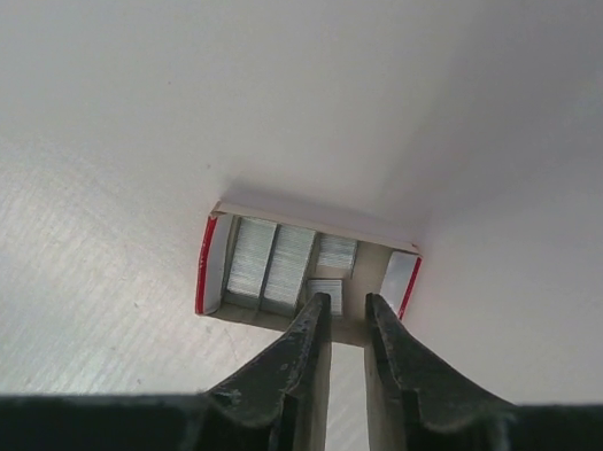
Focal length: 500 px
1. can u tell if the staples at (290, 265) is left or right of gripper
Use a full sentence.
Relative to the gripper, the staples at (290, 265) are on the left.
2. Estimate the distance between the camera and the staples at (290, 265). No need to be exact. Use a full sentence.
From where the picture was taken, the staples at (290, 265) are about 17 cm away.
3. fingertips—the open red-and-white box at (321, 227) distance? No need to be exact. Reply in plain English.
Distance from the fingertips to the open red-and-white box at (321, 227): 3 cm.
